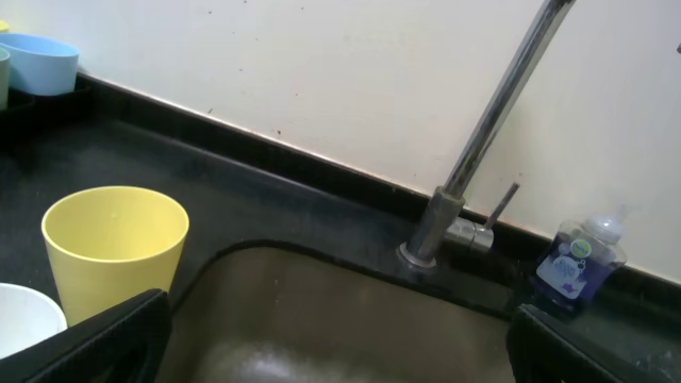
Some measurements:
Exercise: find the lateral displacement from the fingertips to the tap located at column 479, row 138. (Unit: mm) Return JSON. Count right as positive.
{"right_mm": 142}
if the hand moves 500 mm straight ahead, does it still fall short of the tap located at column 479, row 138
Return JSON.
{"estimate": false}
